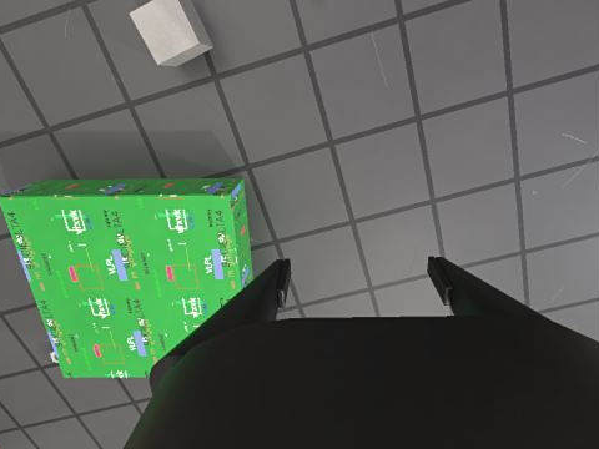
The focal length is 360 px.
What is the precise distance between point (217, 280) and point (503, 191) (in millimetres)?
197

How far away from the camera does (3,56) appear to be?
222 mm

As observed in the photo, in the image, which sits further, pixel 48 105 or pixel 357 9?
pixel 48 105

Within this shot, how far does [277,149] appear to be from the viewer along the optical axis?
23.1 centimetres

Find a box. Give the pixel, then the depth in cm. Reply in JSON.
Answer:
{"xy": [127, 263], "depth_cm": 22.7}

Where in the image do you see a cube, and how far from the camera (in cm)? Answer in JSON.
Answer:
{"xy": [171, 31], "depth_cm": 18.6}

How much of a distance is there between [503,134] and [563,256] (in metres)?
0.11

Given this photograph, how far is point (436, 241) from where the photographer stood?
24.7cm

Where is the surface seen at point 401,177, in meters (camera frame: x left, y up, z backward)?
(-0.068, 0.031, -0.232)

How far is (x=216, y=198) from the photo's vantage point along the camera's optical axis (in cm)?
20.7

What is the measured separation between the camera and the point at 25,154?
0.24 meters

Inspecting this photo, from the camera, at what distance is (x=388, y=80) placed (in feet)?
0.69

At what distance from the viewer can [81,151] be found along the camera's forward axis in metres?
0.24

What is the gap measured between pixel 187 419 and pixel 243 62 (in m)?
0.21

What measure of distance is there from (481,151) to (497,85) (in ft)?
0.13

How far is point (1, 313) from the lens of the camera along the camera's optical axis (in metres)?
0.29

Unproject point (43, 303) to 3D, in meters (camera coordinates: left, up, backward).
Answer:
(0.164, -0.051, -0.242)

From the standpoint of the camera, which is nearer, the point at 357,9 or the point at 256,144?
the point at 357,9
